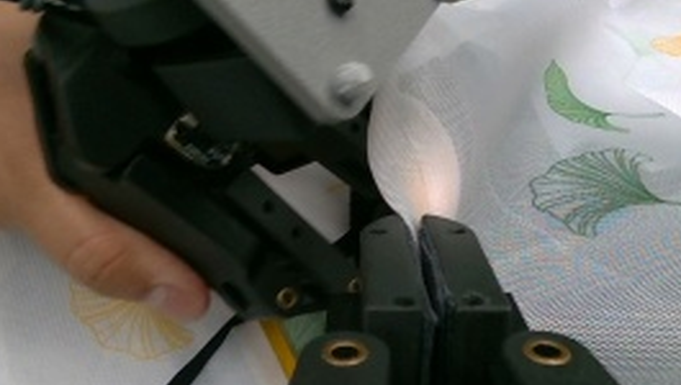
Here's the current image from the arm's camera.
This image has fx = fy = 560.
Checking point column 178, row 234 against point column 412, row 378, the farther from the camera turns out to be point column 178, row 234.
Of point column 170, row 134 and point column 152, row 21, nearest the camera position is point column 152, row 21.
Given point column 44, row 214 and point column 124, row 332, the farther one from the lens is point column 124, row 332.
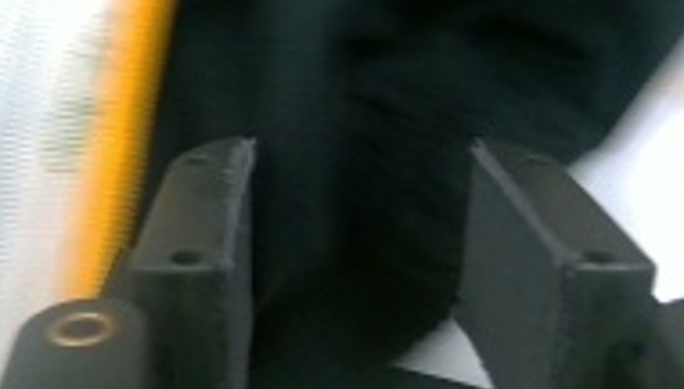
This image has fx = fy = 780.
Checking point column 322, row 318 against point column 383, row 63, the farther from the camera turns out to be point column 383, row 63.
Of point column 282, row 383 and point column 207, row 199, nearest the camera position is point column 207, row 199.
Given point column 660, row 167 and point column 423, row 239, the farther one from the lens is point column 660, row 167.
